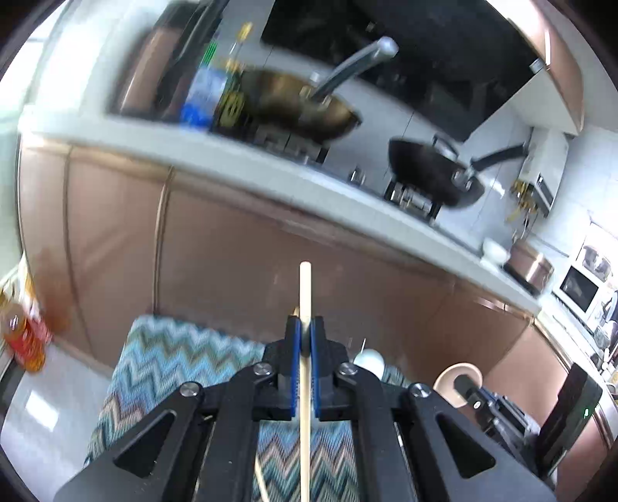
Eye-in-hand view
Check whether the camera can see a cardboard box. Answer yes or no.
No
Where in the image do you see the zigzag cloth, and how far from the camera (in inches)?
(174, 362), 13.3 inches
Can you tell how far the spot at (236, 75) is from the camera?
21.7 inches
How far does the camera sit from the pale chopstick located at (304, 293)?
5.2 inches
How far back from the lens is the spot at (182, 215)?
12.8 inches
